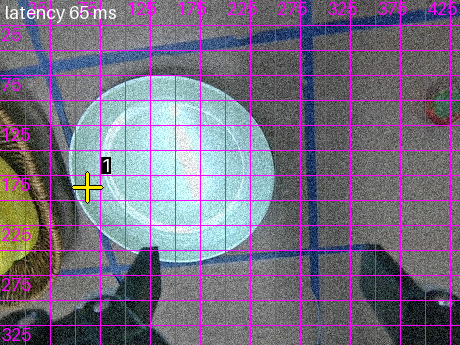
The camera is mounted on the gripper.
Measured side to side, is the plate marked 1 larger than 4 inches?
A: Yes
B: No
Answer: A
